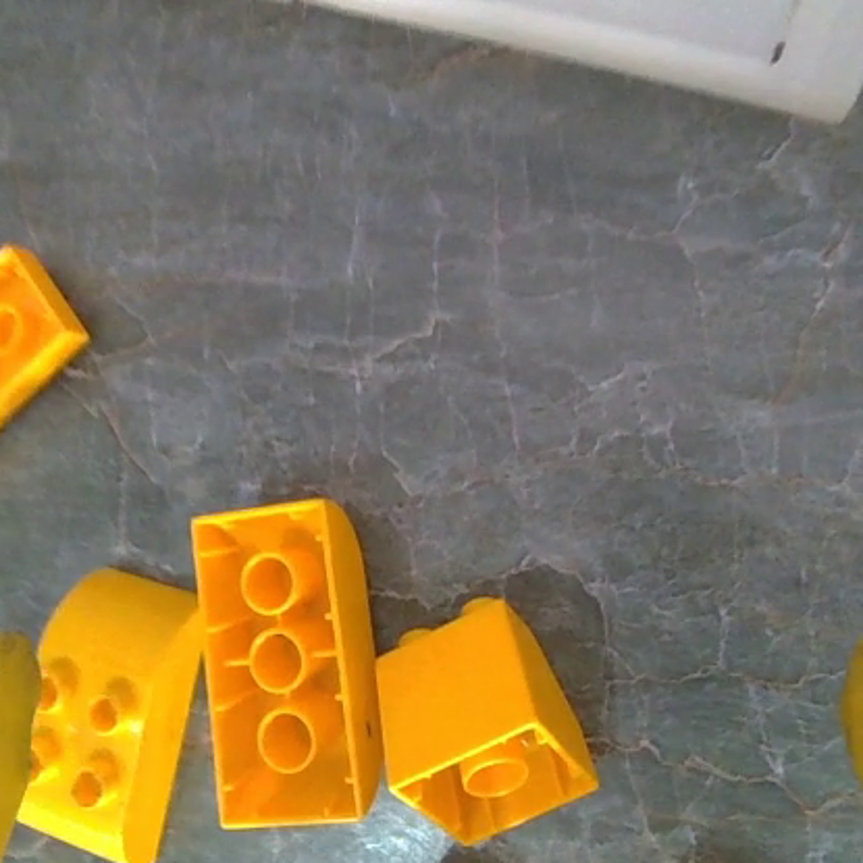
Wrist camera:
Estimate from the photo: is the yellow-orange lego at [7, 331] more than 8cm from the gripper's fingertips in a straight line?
yes
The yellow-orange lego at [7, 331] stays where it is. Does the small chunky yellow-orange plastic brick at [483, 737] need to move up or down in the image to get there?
up
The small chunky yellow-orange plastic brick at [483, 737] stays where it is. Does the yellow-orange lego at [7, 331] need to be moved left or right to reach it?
right
